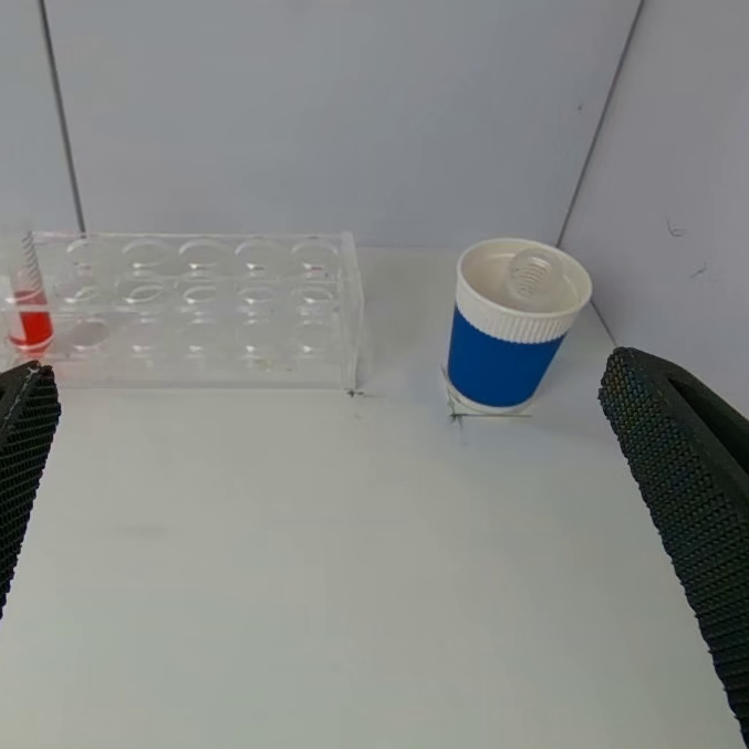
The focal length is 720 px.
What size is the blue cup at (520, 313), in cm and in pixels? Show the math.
Physical span: about 10.7 cm
Edge pixels: (510, 411), (528, 240)
Apparent span = sqrt((528 - 510)^2 + (411 - 240)^2) = 172 px
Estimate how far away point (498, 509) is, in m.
0.416
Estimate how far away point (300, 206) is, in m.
0.577
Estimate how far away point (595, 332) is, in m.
0.532
